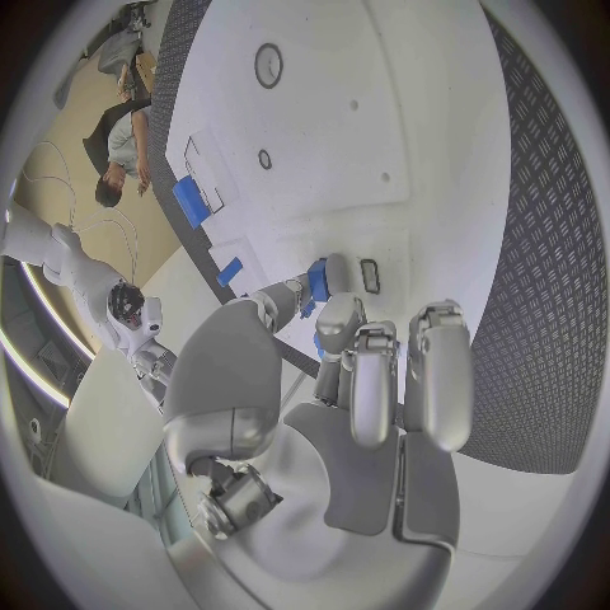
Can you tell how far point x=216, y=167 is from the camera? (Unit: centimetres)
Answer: Around 13.1 centimetres.
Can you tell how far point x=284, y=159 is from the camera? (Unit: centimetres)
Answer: Around 9.4 centimetres.
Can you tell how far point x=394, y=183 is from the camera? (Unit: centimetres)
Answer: Around 6.8 centimetres.
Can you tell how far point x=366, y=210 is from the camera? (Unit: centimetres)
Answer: Around 9.0 centimetres.
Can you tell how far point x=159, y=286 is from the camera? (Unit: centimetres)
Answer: Around 105.5 centimetres.
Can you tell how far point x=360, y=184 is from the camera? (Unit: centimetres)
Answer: Around 7.9 centimetres.
